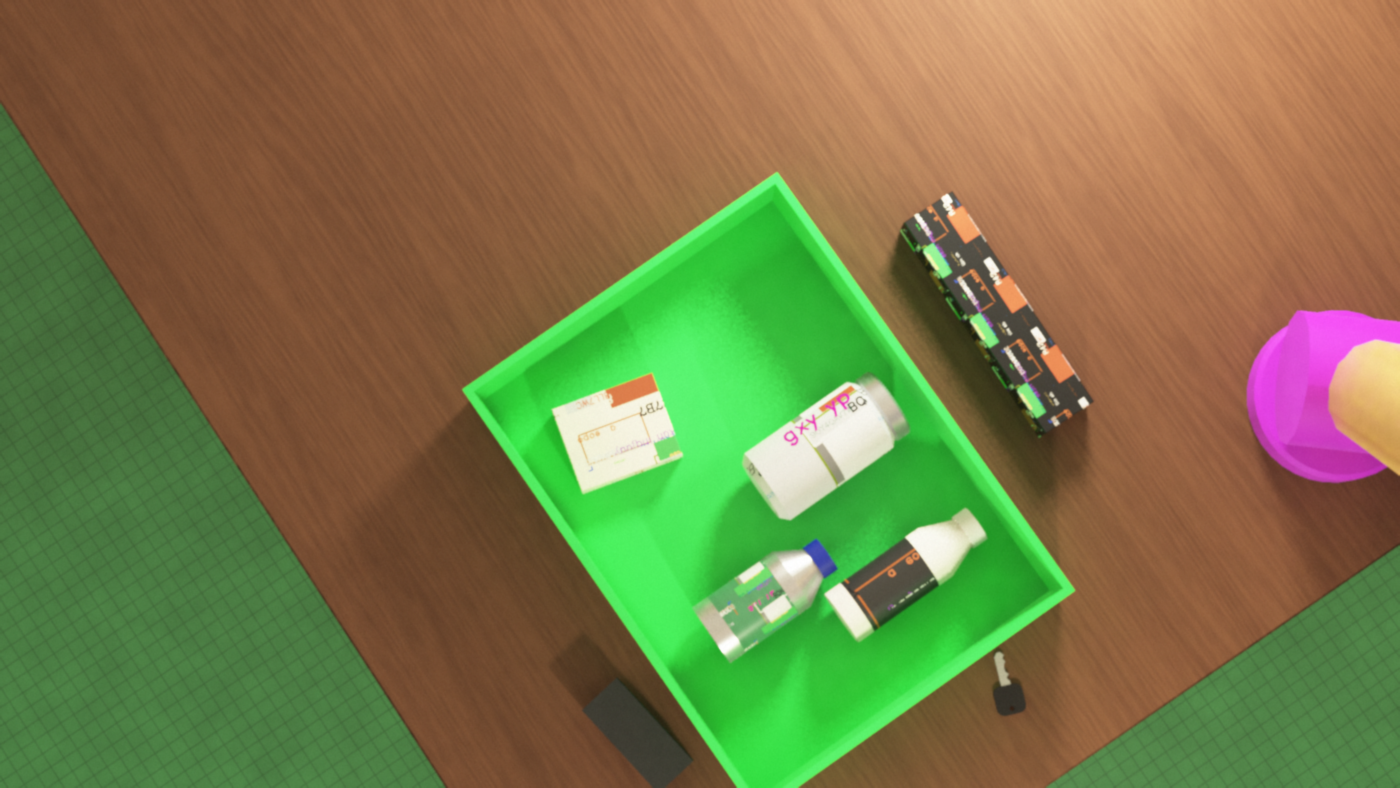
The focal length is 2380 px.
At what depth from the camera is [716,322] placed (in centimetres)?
193.4

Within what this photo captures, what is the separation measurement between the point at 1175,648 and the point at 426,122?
2.436 ft

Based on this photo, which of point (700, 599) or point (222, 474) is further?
point (222, 474)

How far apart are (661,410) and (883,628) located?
24.9 centimetres

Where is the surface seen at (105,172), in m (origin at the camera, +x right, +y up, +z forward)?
(-0.487, 0.181, 1.950)

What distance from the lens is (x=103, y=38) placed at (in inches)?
77.22

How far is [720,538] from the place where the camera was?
1.92m

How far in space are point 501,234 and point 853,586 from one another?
40.6cm

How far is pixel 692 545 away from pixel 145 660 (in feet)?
3.68

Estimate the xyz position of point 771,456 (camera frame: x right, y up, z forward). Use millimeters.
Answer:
(56, -49, 1864)

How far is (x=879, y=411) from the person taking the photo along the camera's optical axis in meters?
1.87

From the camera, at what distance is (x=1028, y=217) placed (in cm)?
194.7

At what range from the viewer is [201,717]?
110.35 inches

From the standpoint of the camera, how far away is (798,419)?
1881mm

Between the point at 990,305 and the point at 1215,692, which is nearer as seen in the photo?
the point at 990,305

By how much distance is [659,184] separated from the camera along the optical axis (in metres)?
1.95

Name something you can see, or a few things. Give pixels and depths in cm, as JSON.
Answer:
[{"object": "jar", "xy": [825, 445], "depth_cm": 186.0}, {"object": "key", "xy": [1007, 691], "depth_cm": 190.4}]
